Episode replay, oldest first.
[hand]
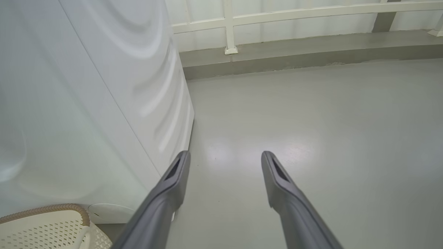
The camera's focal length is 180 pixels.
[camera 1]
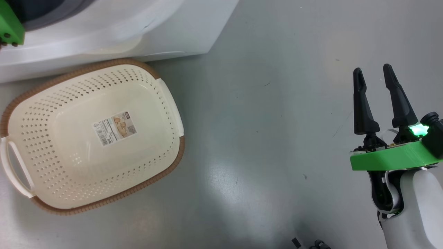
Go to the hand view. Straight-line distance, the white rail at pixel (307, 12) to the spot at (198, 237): 115cm.
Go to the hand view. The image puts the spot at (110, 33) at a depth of 26cm.
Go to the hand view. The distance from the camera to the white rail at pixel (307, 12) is 99cm.
